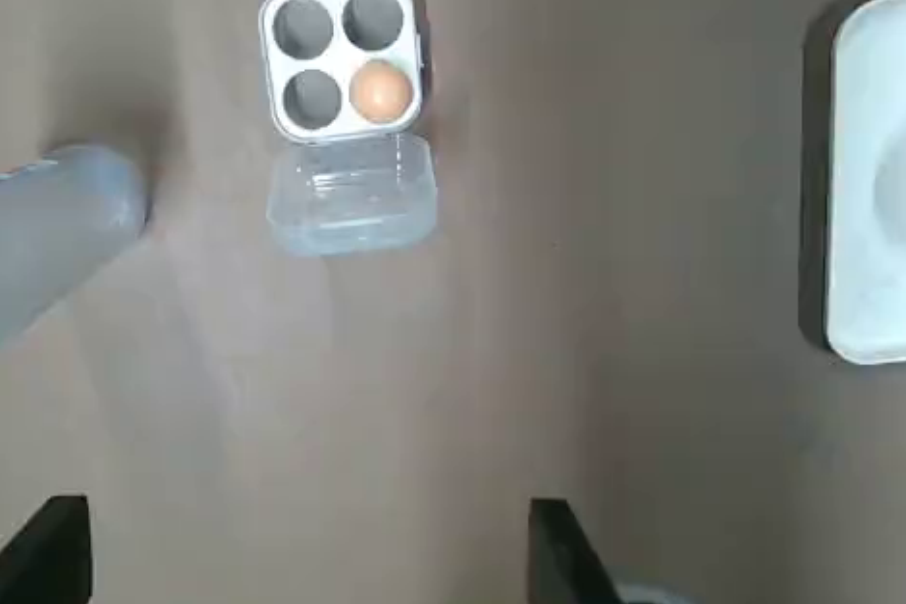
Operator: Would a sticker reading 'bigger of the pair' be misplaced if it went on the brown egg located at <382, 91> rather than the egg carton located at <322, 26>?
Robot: yes
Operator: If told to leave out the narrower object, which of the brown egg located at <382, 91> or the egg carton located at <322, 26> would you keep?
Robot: the egg carton
